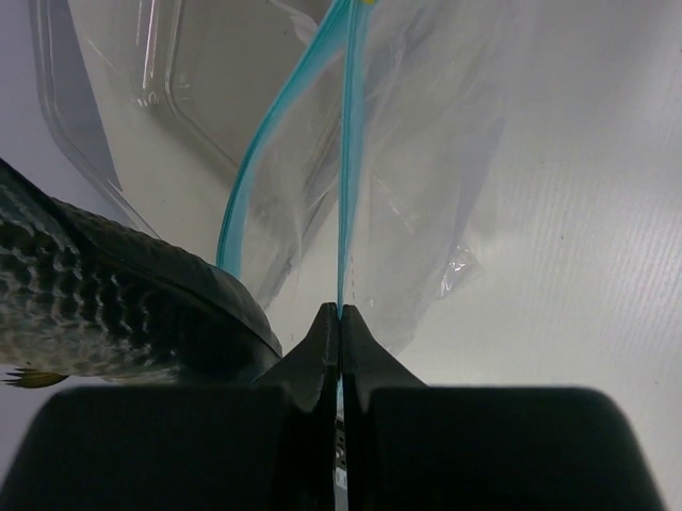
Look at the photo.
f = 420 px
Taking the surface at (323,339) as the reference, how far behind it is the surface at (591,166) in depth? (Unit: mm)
128 millimetres
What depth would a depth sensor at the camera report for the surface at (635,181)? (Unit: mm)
227 millimetres
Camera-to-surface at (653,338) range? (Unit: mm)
253 millimetres
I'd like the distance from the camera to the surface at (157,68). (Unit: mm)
410 millimetres
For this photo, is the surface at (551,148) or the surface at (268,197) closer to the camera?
The surface at (551,148)
